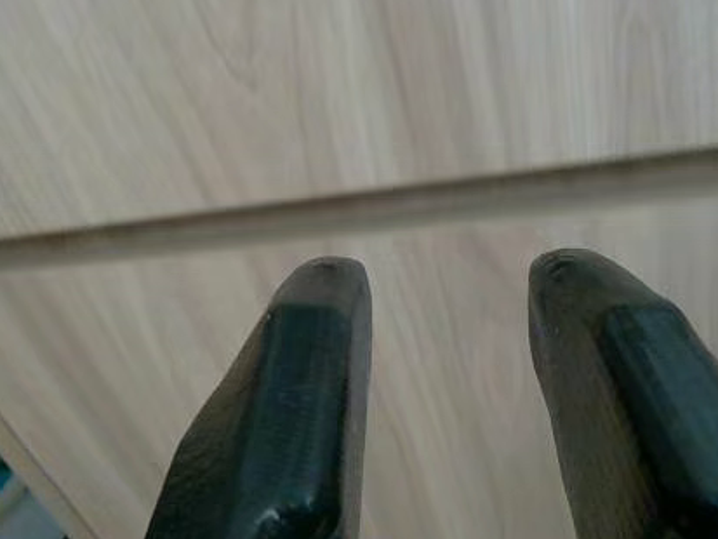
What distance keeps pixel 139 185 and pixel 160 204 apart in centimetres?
1.2

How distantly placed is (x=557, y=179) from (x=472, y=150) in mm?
37

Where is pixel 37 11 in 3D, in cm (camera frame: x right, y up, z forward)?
(-12.2, 9.8, 26.3)

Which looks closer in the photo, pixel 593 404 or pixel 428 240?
pixel 593 404

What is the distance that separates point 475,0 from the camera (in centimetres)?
23.3

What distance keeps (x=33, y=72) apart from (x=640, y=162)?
244mm

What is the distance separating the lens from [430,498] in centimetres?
41.9

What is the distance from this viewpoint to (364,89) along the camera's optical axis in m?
0.262

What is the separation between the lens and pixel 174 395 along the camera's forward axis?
0.401 meters

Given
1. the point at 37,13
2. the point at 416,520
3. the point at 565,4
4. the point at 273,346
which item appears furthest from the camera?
the point at 416,520

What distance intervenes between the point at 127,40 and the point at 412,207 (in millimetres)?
130

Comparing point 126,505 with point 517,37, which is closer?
point 517,37

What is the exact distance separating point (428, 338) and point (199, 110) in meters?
0.150

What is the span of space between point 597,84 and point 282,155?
127 mm

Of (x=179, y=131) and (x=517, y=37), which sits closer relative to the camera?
(x=517, y=37)

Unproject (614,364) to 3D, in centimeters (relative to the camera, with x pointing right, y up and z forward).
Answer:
(2.5, -0.9, 6.7)

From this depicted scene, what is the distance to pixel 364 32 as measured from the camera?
0.247 m

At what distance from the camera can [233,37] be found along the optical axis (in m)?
0.257

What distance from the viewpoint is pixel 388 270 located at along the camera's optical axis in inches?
12.48

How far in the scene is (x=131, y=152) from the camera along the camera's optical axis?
299mm

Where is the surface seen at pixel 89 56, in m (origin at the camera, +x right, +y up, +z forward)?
(-0.105, 0.083, 0.272)

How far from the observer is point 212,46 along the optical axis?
10.24 inches

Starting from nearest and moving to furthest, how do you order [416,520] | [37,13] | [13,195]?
1. [37,13]
2. [13,195]
3. [416,520]
